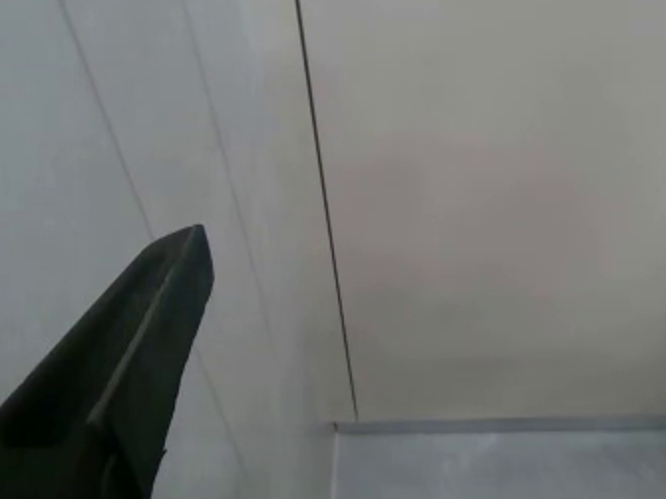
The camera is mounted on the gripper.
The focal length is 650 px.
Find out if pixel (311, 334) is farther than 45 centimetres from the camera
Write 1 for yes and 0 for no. 1
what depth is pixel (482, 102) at about 42.5 centimetres
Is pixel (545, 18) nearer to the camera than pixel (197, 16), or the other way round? pixel (197, 16)
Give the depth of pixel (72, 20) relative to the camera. about 19.8 centimetres
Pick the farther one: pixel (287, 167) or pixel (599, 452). pixel (599, 452)
